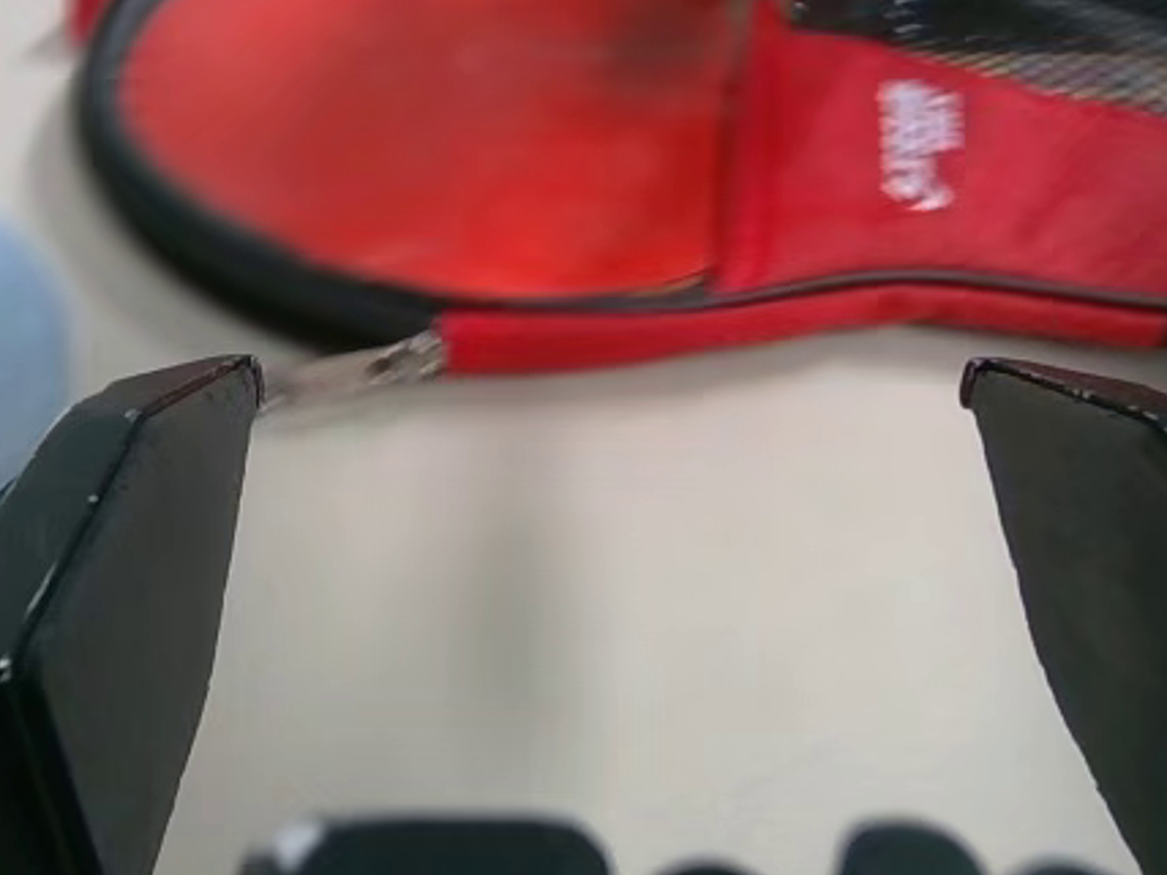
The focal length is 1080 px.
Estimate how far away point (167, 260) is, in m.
0.215
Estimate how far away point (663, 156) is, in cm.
22.8
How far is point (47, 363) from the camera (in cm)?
16.0
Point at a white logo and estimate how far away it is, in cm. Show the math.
Location: (920, 113)
Endpoints: (882, 145), (958, 145)
Span in pixels = 958 - 882 = 76 px
True span ≈ 1.7 cm
Depth = focal length × true span / span in pixels = 1080 × 1.7 / 76 = 24.2 cm
